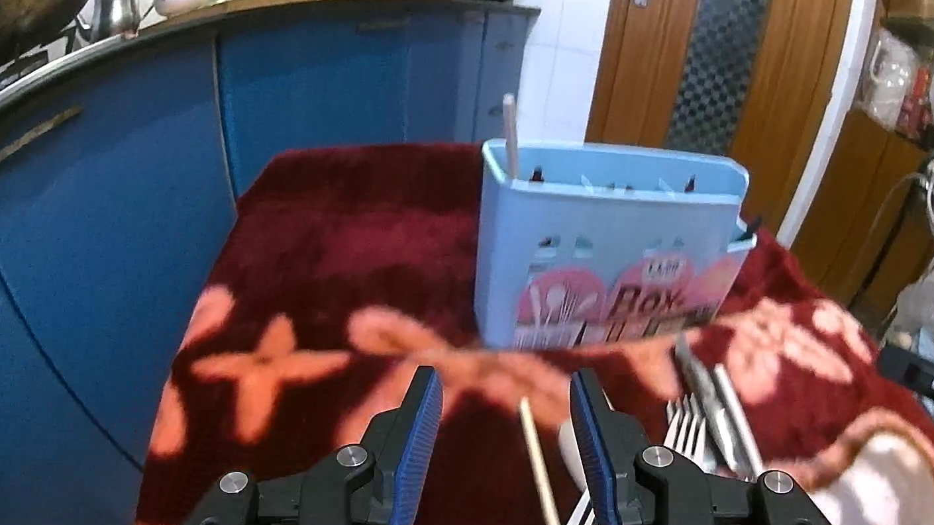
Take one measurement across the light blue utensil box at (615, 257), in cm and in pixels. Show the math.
True size ≈ 12.7 cm
Edges: (612, 341), (621, 146)
Apparent size = √((621 − 612)² + (341 − 146)²) = 195 px
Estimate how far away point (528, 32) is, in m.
1.358
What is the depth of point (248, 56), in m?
0.428
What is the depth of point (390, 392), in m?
0.205
